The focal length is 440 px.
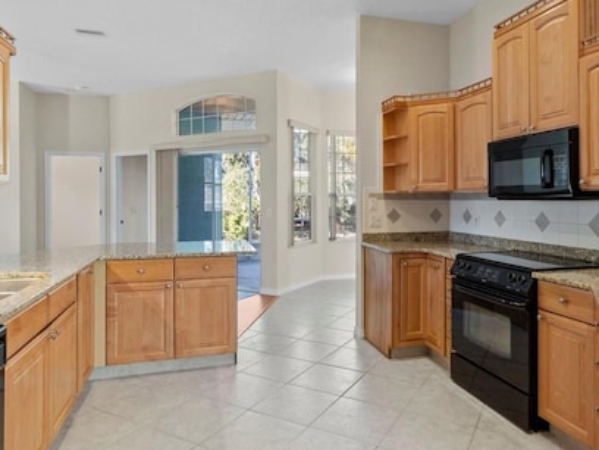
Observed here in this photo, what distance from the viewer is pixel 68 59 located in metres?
5.36

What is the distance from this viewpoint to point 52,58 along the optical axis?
5311 millimetres

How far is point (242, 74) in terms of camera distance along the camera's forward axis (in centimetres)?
599

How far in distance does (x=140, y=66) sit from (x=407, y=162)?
3.82 metres

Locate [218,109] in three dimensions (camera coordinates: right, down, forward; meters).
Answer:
(-1.14, -1.66, 6.32)

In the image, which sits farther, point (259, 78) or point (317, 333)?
point (259, 78)

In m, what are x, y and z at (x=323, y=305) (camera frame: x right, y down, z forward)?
(0.31, 0.95, 5.35)

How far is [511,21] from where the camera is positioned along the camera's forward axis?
8.91ft

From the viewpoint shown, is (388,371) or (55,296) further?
(388,371)

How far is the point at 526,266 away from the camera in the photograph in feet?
7.87

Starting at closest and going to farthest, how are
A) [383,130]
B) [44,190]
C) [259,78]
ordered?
[383,130] → [259,78] → [44,190]

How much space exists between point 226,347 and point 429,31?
336 centimetres

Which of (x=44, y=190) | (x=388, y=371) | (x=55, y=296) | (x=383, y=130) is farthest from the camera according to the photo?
(x=44, y=190)

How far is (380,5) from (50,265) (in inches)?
126

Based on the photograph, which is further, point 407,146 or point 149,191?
point 149,191

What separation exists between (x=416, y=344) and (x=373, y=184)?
4.70ft

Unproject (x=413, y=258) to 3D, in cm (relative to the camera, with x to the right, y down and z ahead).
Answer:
(90, 26, 343)

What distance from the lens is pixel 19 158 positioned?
655 cm

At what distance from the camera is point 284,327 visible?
4.53m

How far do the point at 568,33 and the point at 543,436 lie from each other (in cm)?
220

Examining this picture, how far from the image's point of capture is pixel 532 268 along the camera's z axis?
236cm

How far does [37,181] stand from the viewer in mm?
6889

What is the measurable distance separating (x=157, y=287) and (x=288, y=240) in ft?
9.60
